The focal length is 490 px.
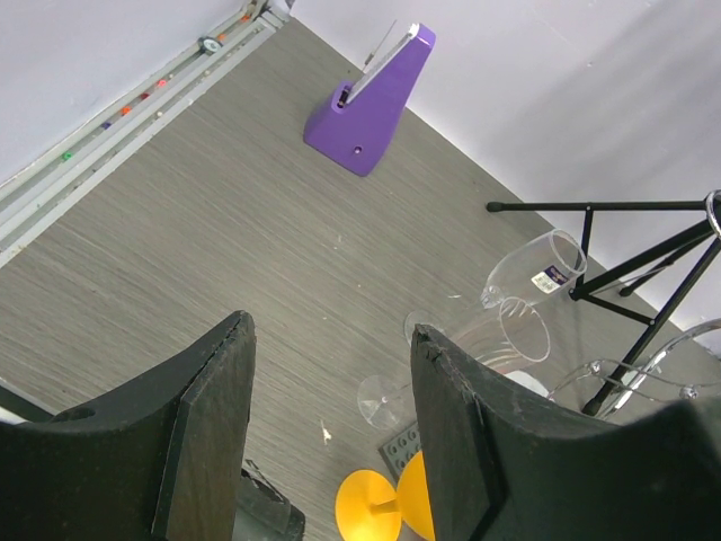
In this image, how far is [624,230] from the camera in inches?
36.96

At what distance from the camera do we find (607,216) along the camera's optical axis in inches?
36.58

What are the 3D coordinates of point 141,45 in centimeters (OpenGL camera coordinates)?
(-25.7, 26.4, -55.9)

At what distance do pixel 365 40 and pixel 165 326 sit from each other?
619 mm

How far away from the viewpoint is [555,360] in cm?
73.9

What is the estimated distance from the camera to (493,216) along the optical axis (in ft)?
2.770

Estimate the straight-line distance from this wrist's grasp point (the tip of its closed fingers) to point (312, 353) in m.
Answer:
0.372

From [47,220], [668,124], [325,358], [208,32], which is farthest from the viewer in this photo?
[668,124]

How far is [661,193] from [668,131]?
0.120 metres

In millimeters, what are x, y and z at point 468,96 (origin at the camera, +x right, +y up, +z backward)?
(185, 301, -847)

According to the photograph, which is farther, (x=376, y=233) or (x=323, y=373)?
(x=376, y=233)

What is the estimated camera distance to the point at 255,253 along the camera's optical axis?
0.534 metres

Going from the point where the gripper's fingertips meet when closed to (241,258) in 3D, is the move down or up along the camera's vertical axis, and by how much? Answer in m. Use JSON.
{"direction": "up", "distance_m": 0.031}

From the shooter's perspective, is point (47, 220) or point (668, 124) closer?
point (47, 220)

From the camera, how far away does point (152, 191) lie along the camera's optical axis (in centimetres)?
50.1

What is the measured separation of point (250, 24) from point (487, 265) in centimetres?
54.9

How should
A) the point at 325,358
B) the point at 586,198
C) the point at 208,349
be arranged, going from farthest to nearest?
1. the point at 586,198
2. the point at 325,358
3. the point at 208,349

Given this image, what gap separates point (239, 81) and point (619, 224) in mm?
731

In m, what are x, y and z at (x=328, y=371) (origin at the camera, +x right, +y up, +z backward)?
(-0.034, -0.106, -0.513)

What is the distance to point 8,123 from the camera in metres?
0.417

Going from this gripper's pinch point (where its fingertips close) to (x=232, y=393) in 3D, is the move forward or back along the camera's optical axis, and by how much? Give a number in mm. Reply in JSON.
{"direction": "back", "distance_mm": 39}

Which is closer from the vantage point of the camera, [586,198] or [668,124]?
[668,124]

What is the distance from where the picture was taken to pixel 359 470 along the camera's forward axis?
47.4 centimetres

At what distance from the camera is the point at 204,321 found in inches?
18.22

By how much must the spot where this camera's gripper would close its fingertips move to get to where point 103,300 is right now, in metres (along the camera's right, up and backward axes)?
(-0.219, -0.008, -0.271)

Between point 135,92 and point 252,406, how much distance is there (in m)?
0.433

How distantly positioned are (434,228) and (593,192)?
0.367 metres
